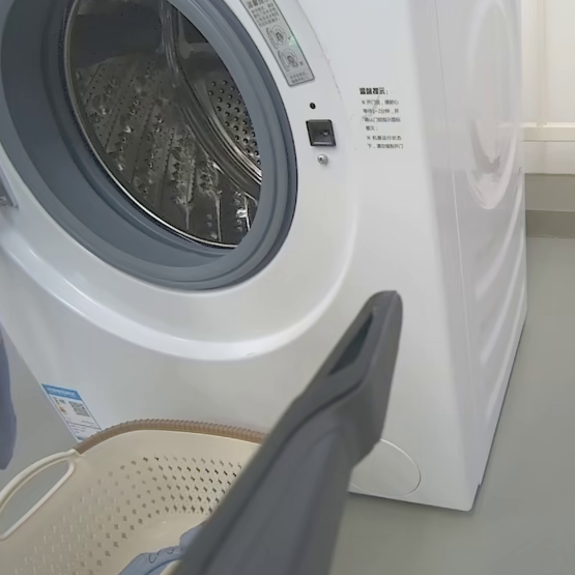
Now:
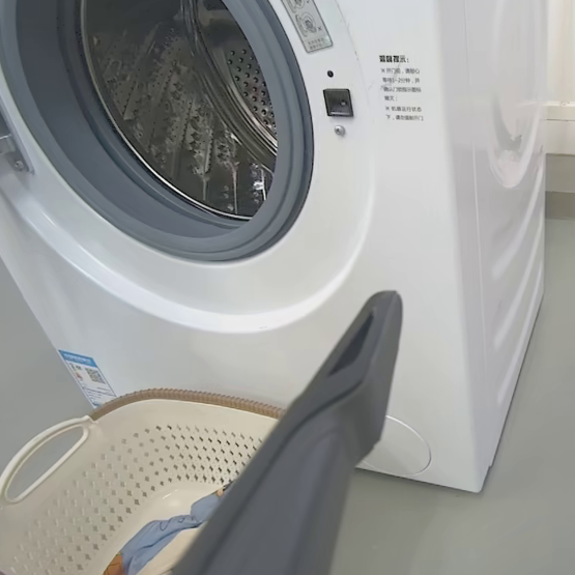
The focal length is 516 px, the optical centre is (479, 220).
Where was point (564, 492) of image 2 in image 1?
[552, 507]
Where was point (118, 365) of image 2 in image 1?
[102, 398]
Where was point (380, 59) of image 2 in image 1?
[361, 92]
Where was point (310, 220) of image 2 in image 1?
[294, 246]
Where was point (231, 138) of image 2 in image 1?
[213, 167]
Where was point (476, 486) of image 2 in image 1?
[467, 504]
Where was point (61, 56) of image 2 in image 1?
[45, 92]
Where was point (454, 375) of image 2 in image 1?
[440, 394]
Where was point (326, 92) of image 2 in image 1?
[309, 123]
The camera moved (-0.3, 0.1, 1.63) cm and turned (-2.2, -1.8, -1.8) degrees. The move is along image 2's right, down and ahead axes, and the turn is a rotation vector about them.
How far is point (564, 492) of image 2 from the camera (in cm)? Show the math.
In image 1: (552, 507)
Lens distortion: small
With the camera's turn undone = (552, 507) rotated by (2.2, 1.8, 1.8) degrees = (558, 485)
Shift in y = 485 - 492 = -7 px, too small to triangulate
Depth ≈ 57.9 cm
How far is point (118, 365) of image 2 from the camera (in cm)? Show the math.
In image 1: (102, 398)
Lens distortion: too large to triangulate
Depth ≈ 62.2 cm
